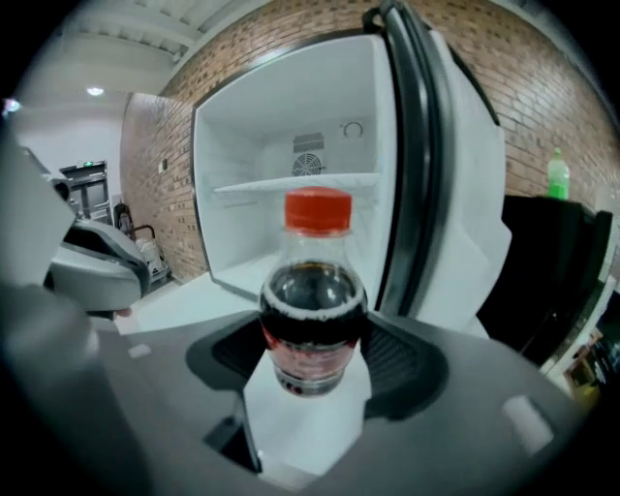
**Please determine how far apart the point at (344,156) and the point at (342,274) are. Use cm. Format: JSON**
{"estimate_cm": 35.1}

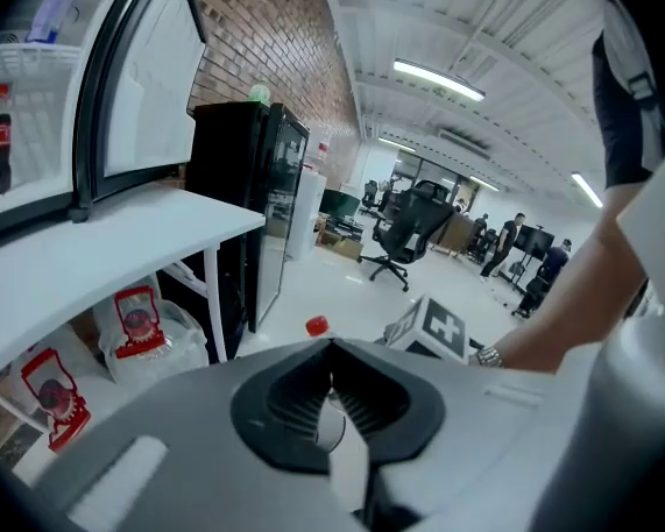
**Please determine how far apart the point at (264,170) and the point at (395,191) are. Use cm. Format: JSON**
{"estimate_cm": 506.0}

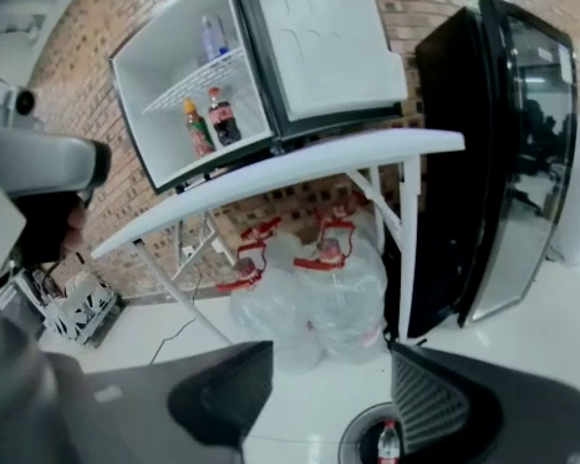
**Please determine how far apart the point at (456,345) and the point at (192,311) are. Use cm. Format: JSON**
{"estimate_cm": 101.5}

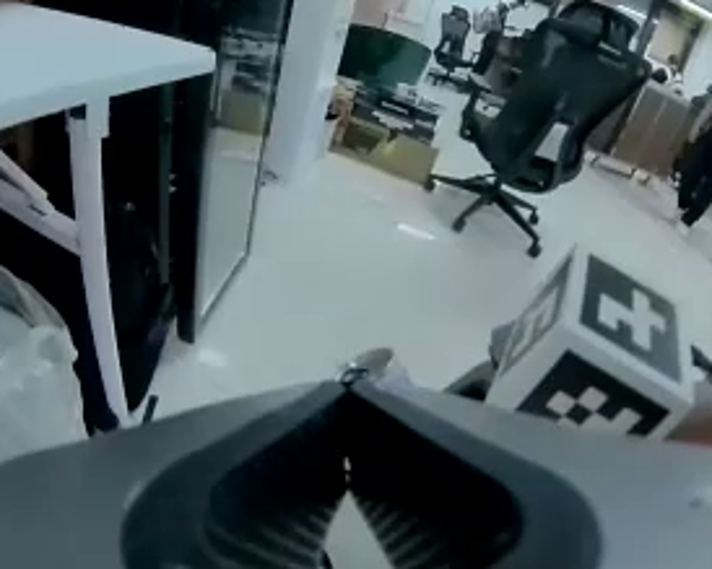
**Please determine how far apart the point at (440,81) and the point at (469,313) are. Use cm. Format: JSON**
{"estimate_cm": 429.5}

